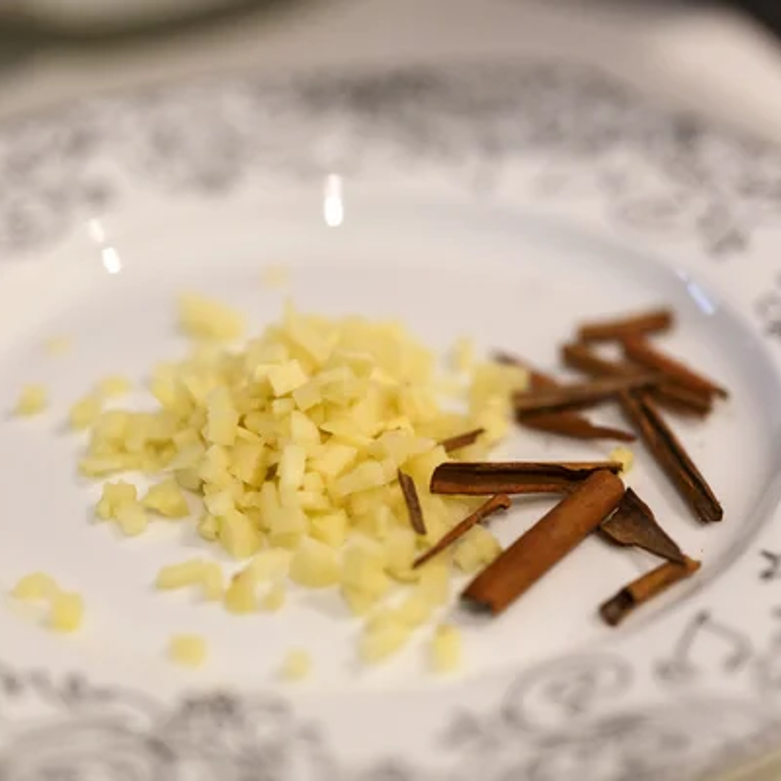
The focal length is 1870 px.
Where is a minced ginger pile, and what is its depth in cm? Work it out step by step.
Location: (305, 461)
Opposite edges: (20, 399), (477, 504)
Span in the image = √((477 - 20)² + (504 - 399)²) = 469 px
Physical span ≈ 7.7 cm
Depth = focal length × physical span / span in the image = 1870 × 7.7 / 469 = 30.7 cm
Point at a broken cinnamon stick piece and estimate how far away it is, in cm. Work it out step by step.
Location: (514, 477)
Opposite edges: (430, 481), (619, 471)
Span in the image = √((619 - 430)² + (481 - 471)²) = 189 px
Physical span ≈ 3.1 cm
Depth = focal length × physical span / span in the image = 1870 × 3.1 / 189 = 30.7 cm
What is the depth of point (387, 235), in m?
0.378
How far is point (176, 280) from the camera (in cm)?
36.7
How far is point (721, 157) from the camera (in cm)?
38.2
